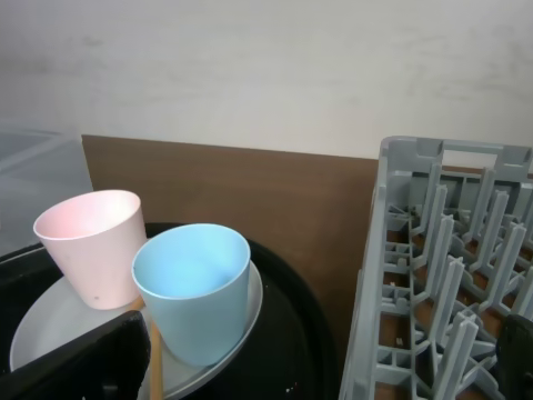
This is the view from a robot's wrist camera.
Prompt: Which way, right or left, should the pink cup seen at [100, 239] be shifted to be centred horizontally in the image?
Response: Right.

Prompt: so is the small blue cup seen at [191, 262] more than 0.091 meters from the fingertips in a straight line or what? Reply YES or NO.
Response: YES.

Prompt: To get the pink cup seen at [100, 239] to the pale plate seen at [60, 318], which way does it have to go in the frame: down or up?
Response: Down.

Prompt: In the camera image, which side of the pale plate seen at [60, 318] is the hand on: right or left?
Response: Right.

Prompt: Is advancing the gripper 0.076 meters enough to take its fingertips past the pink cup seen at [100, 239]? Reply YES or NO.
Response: NO.

